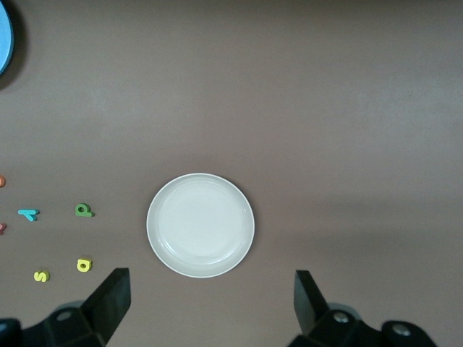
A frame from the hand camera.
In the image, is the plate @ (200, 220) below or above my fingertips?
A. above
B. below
A. above

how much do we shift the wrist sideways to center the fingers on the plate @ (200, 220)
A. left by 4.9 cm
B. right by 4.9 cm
A. left by 4.9 cm

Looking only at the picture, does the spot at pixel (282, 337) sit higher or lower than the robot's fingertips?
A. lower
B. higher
A. lower

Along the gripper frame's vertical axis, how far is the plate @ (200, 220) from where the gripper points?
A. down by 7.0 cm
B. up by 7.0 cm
A. down by 7.0 cm

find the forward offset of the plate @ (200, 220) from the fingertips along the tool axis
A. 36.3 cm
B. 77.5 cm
A. 36.3 cm

